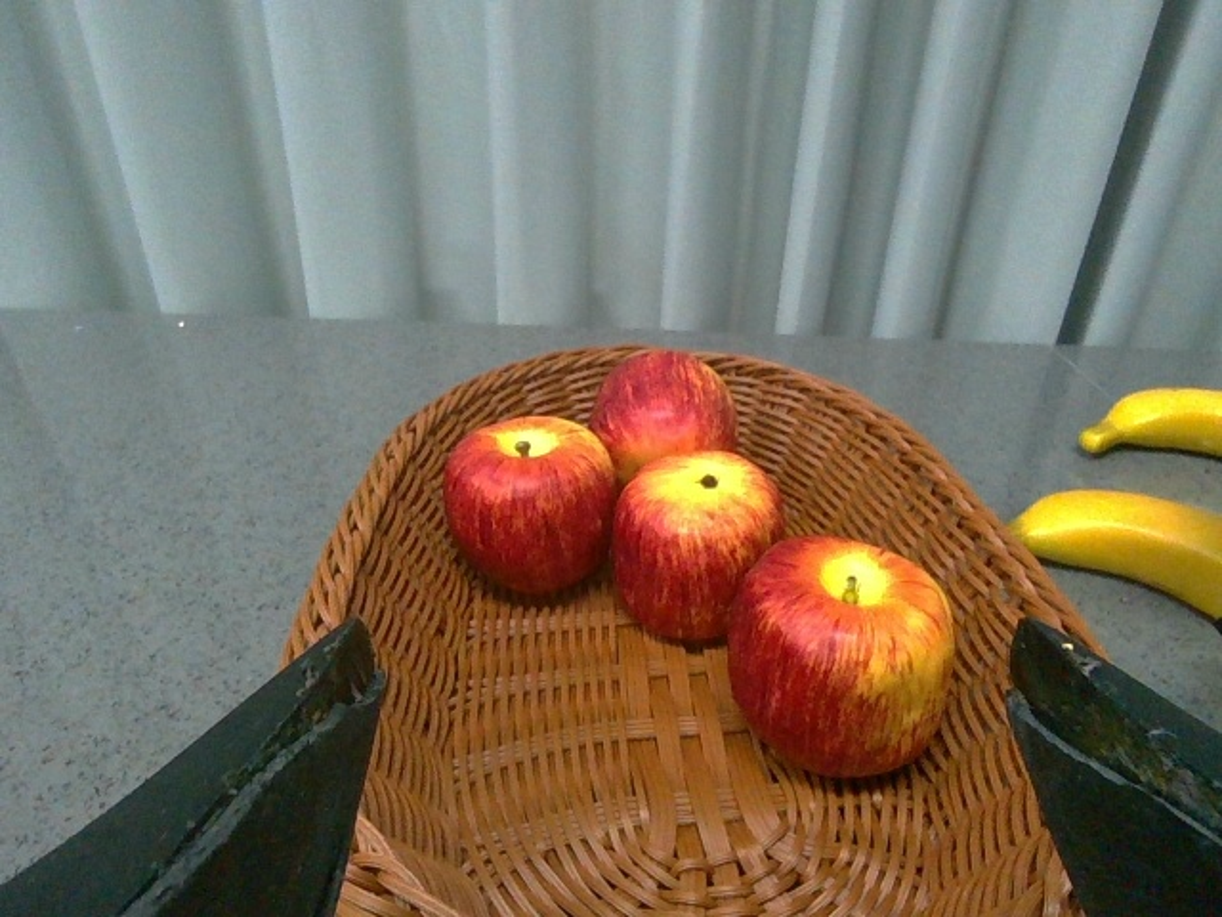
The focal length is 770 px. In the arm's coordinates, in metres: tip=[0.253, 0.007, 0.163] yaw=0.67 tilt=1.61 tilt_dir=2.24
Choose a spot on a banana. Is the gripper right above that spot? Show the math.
Banana: at (1159, 543)
Where the gripper would land: below the image
Gap right in the image ≈ 0.245 m
Gap up in the image ≈ 0.208 m
Image right, in the arm's axes = (cos(yaw), sin(yaw)) = (cos(0.67), sin(0.67)) = (0.784, 0.621)
Image up, in the arm's axes = (-sin(yaw), cos(yaw)) = (-0.621, 0.784)
Move = gap right · image right + gap up · image up = 0.245 · (0.784, 0.621) + 0.208 · (-0.621, 0.784) = (0.063, 0.315) m
Goal = tip + move = (0.253, 0.007) + (0.063, 0.315) = (0.316, 0.322) m
Distance to move = √(0.063² + 0.315²) = 0.321 m
Lined up (within 0.02 m)? 0.321 ≥ 0.02, so no
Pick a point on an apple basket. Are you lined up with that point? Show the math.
Apple basket: at (569, 765)
Where the gripper would land: below the image
Gap right in the image ≈ -0.019 m
Gap up in the image ≈ 0.095 m
Image right, in the arm's axes = (cos(yaw), sin(yaw)) = (cos(0.67), sin(0.67)) = (0.784, 0.621)
Image up, in the arm's axes = (-sin(yaw), cos(yaw)) = (-0.621, 0.784)
Move = gap right · image right + gap up · image up = -0.019 · (0.784, 0.621) + 0.095 · (-0.621, 0.784) = (-0.074, 0.063) m
Goal = tip + move = (0.253, 0.007) + (-0.074, 0.063) = (0.179, 0.070) m
Distance to move = √((-0.074)² + 0.063²) = 0.097 m
Lined up (within 0.02 m)? 0.097 ≥ 0.02, so no
